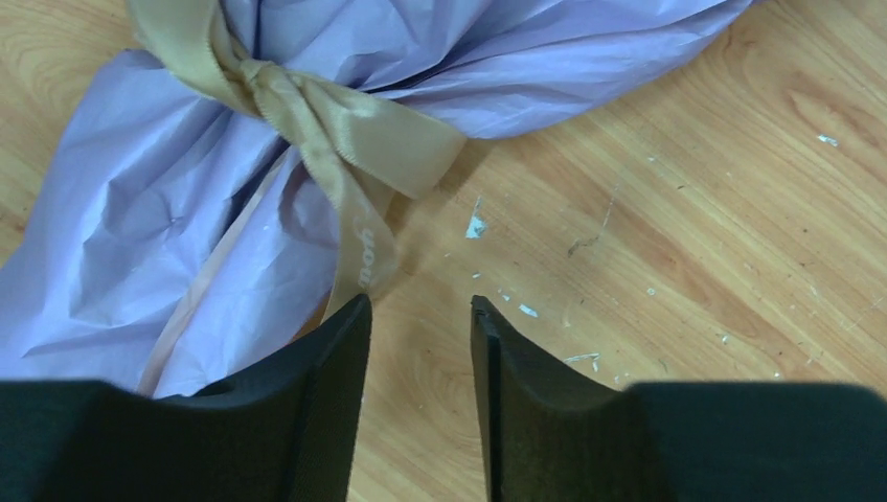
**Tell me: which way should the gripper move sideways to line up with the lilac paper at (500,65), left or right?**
Right.

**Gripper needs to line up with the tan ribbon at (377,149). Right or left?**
Left.

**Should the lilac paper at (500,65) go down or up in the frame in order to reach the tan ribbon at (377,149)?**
Down.

